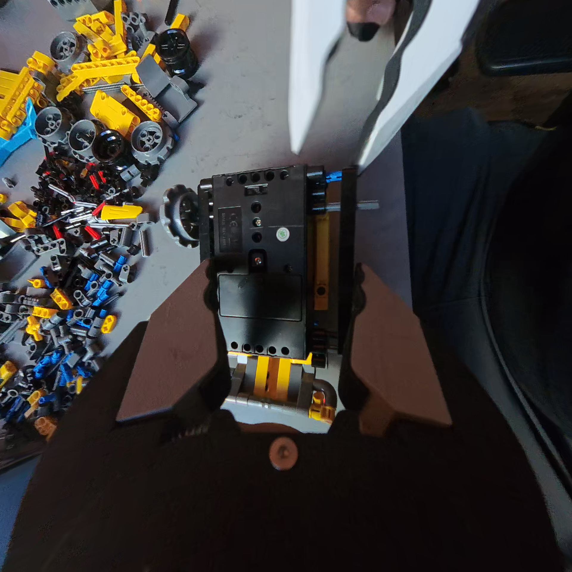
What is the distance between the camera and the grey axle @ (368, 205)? Approximately 0.128 metres
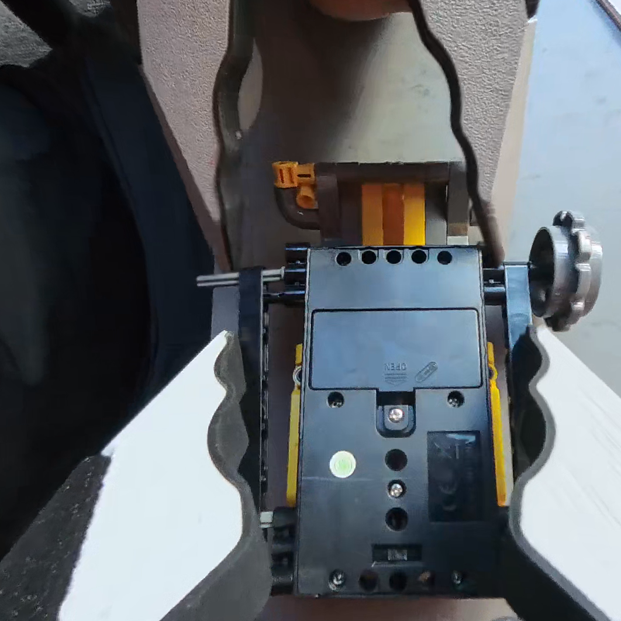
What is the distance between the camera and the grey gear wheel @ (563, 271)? Approximately 0.137 metres
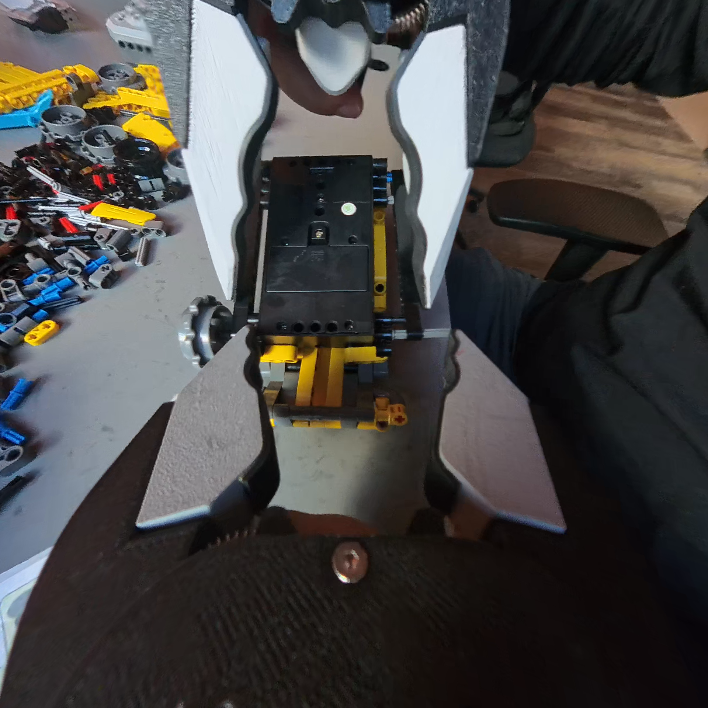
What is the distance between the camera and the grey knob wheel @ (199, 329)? Approximately 0.140 metres
